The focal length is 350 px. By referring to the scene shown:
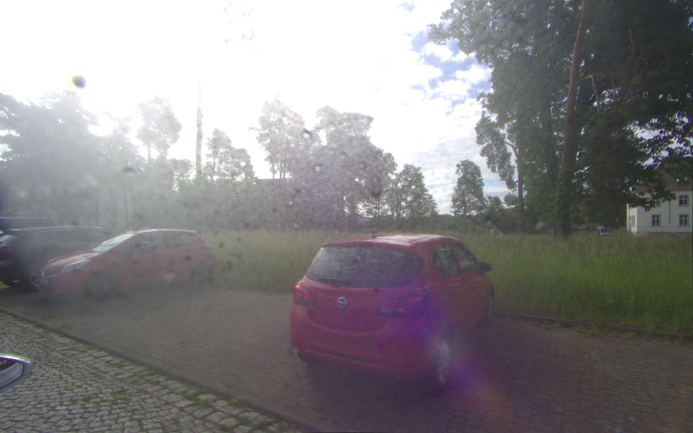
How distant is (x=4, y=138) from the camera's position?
3148 cm

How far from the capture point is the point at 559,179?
21.8 meters

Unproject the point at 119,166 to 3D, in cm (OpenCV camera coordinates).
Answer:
(-4549, -1086, 7086)

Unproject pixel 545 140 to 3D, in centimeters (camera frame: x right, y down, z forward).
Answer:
(1304, -522, 2329)

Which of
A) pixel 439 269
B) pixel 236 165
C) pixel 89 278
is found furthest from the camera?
pixel 236 165

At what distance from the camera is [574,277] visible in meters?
6.27

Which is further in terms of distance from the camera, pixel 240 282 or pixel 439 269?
pixel 240 282

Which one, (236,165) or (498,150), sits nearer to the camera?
(498,150)

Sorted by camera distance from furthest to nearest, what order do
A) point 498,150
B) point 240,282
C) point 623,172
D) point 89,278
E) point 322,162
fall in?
point 322,162 → point 498,150 → point 623,172 → point 240,282 → point 89,278

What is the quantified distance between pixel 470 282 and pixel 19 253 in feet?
34.1

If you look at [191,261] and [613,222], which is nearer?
[191,261]

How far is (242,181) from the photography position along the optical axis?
71.2 m

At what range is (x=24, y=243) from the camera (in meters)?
8.80

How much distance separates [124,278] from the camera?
8103 millimetres

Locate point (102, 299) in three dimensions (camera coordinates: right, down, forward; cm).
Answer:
(-530, 159, 769)

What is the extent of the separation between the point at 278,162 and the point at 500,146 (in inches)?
1265

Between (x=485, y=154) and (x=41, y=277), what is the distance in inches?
1789

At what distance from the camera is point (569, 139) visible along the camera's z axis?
20.8 metres

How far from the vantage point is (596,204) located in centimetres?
1783

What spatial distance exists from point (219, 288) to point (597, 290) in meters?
8.39

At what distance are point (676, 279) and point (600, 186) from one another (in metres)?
14.0

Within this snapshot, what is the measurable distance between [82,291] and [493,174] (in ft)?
147

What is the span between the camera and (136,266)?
8324 millimetres
